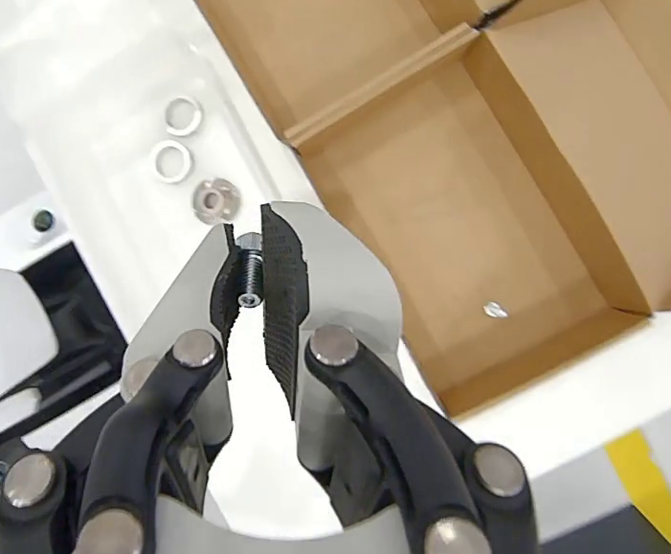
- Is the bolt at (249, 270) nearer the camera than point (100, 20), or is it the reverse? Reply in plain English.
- Pretty sure it's the bolt at (249, 270).
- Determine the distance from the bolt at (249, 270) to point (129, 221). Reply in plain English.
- I'd say 47.4 cm.
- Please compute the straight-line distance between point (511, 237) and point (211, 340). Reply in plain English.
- About 46.9 cm, straight-line.
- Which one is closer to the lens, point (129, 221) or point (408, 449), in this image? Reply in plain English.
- point (408, 449)
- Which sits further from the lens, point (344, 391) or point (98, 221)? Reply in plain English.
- point (98, 221)
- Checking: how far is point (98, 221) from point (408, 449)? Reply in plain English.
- I get 56.3 cm.
